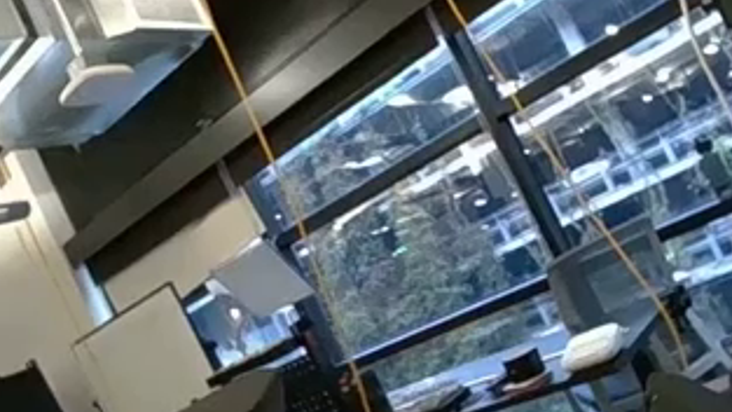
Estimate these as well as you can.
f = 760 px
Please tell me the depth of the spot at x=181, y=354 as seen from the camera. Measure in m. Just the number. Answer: 3.43
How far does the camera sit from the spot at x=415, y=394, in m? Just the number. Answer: 2.44
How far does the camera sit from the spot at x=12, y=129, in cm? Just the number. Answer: 360
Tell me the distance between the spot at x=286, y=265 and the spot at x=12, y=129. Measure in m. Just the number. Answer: 1.45
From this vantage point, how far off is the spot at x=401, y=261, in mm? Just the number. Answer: 3537
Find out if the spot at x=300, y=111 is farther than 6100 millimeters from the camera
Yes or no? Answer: no
